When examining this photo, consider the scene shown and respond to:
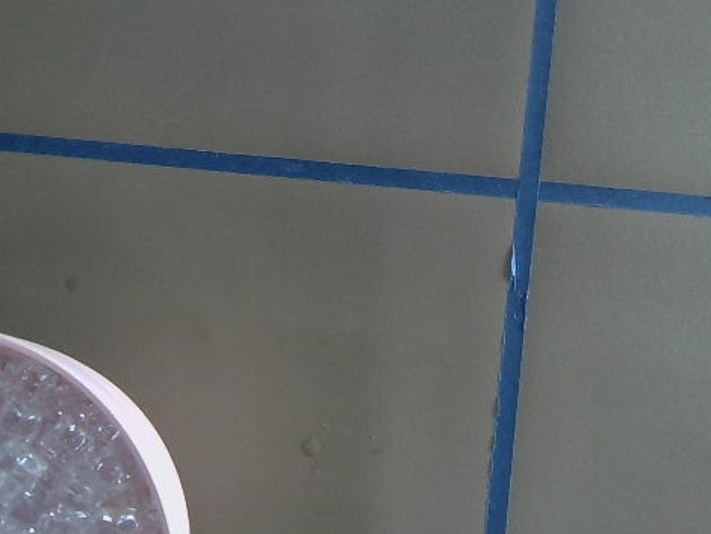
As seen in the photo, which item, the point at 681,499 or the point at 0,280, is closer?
the point at 681,499

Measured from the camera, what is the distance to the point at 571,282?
354 millimetres

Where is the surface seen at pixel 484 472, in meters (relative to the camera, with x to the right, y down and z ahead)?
(0.065, 0.104, 0.354)

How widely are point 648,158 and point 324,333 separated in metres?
0.188

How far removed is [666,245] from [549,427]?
109 mm

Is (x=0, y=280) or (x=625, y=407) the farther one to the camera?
(x=0, y=280)

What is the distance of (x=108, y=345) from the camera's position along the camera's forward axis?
14.62 inches

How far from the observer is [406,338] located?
14.14 inches

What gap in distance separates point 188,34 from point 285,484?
243 mm

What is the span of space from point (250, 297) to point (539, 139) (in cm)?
17.0

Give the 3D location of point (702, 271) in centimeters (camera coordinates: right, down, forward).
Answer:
(17.4, 0.2, 34.9)

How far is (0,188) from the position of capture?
380mm

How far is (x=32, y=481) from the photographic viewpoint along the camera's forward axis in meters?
0.322

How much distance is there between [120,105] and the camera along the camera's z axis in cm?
37.6

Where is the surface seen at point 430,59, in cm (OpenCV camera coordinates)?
(3.9, -10.8, 36.4)

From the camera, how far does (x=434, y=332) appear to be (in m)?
0.358

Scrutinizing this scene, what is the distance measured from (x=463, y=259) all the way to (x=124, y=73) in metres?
0.207

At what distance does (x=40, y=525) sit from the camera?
1.051ft

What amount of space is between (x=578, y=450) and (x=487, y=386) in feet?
0.179

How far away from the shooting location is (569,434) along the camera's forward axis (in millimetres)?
351
